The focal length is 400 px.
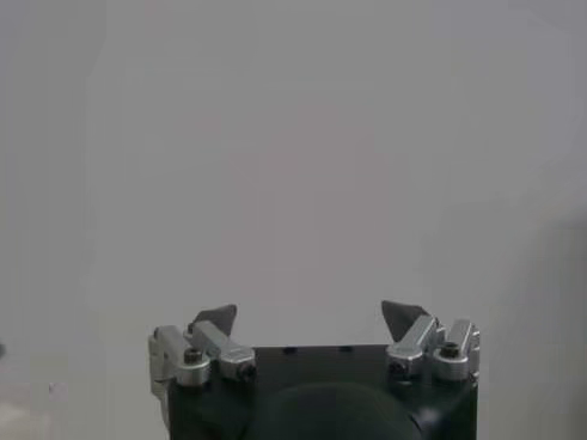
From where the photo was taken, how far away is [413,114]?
23.27 inches

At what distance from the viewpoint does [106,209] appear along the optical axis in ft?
1.792

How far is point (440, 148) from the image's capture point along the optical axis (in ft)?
1.906

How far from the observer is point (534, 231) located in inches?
22.19

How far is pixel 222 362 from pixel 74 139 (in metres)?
0.520

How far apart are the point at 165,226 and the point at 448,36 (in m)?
0.523

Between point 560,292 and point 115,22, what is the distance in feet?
2.445

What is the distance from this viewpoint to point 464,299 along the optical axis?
1.771ft

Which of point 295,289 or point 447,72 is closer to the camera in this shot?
point 295,289

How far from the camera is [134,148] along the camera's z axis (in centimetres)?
55.9

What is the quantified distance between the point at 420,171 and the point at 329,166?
13.3cm

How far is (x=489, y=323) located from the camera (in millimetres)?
535

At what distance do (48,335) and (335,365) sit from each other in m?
0.510

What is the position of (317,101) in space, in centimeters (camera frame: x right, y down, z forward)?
(3.5, -17.5, 58.5)

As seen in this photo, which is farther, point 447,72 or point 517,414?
point 447,72

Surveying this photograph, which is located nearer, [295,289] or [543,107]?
[295,289]

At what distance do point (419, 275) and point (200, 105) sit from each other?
1.290 feet

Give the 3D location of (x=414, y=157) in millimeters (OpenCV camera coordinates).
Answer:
(177, -92, 576)

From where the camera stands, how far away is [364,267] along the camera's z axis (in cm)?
54.4

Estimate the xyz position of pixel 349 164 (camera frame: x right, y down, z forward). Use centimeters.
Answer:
(8.1, -8.0, 57.0)

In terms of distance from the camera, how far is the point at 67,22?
0.569m
